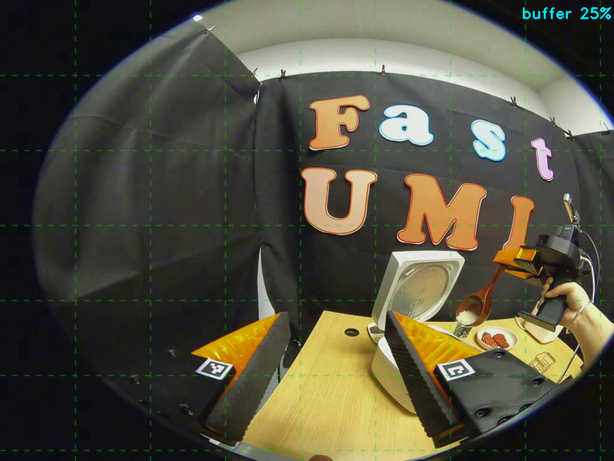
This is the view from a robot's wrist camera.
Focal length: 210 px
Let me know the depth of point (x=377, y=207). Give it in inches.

The depth is 30.1 in.

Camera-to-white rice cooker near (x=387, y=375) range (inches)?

That's 13.2 in.

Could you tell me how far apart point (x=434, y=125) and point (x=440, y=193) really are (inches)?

~13.8 in

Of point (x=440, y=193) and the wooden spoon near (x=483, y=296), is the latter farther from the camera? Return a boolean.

false

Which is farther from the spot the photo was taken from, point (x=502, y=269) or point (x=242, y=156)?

I think point (x=242, y=156).

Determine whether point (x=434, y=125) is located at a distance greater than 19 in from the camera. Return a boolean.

true

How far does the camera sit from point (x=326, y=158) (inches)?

It's 32.2 in away.

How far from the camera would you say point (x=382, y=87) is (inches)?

It's 26.8 in away.

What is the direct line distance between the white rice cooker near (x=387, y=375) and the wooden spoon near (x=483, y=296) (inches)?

Around 11.8 in, point to point.

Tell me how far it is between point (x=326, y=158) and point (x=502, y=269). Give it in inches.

I'd say 30.4 in.

